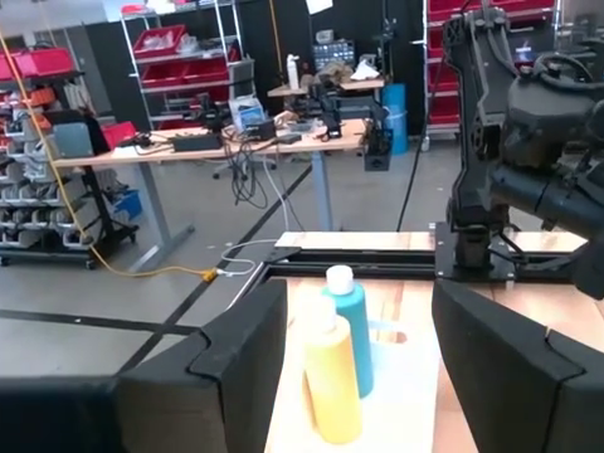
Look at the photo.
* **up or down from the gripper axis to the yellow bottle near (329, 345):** down
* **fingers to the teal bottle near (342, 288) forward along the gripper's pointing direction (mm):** 285
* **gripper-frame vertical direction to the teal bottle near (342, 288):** down
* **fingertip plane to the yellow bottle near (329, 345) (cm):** 21.3
